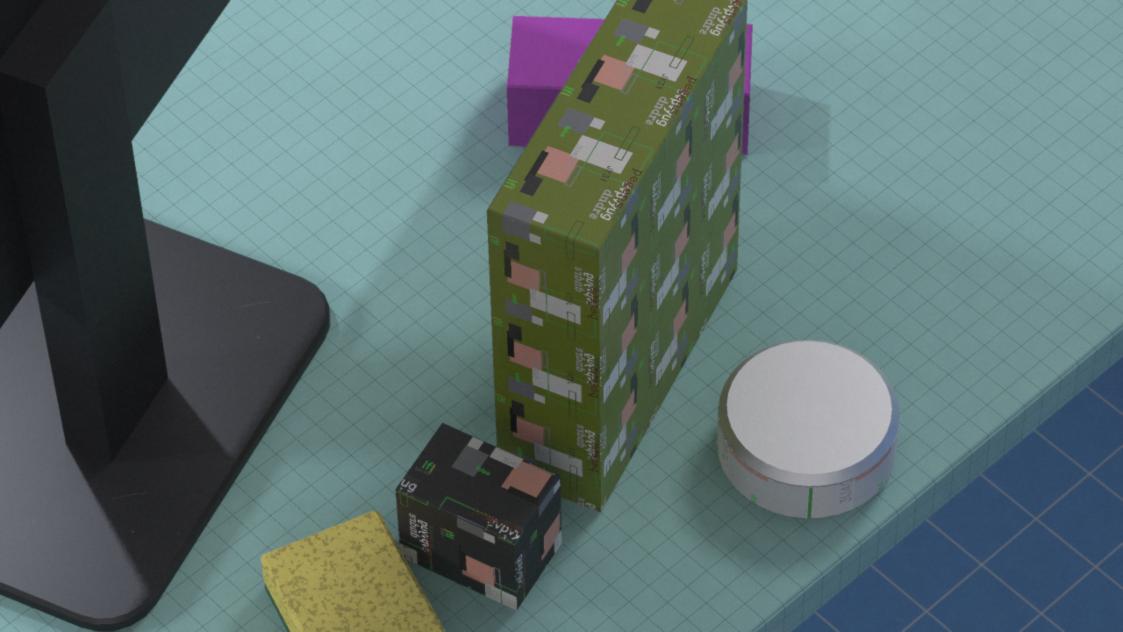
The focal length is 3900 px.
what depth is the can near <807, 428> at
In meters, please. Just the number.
1.81
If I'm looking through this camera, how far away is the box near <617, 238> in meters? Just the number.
1.69
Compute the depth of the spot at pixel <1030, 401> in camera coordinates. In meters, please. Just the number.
1.87
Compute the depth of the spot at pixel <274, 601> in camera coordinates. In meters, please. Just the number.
1.80
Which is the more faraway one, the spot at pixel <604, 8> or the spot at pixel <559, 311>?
spot at pixel <604, 8>
